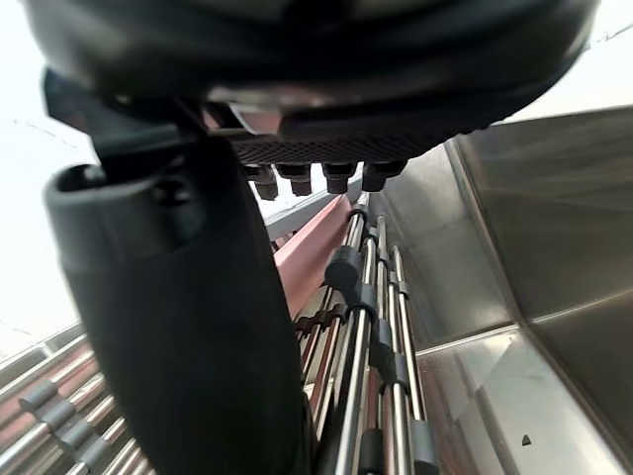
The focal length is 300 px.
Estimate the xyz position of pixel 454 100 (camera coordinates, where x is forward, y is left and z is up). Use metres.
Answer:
(0.055, -0.025, 0.027)

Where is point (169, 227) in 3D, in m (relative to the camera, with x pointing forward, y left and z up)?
(0.046, 0.023, 0.003)

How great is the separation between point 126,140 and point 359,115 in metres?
0.041

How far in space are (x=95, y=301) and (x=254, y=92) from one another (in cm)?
4.1

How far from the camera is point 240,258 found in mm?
54

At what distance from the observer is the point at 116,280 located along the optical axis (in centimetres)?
4.5

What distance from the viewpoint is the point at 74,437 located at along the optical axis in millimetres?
198

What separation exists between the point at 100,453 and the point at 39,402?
0.178 ft

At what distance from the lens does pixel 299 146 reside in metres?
0.070

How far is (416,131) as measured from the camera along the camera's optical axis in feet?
0.207

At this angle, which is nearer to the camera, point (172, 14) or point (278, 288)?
point (172, 14)

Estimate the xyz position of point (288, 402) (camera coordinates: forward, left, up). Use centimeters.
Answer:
(6.1, 0.6, -3.2)

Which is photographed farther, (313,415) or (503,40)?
(313,415)

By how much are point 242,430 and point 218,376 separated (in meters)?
0.013

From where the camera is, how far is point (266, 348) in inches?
2.27

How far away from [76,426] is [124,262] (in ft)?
0.800

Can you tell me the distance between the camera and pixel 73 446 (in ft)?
0.637

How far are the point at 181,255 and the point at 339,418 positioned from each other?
0.173ft

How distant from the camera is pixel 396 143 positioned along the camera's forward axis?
7.0 centimetres

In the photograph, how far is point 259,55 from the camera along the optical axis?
43 mm
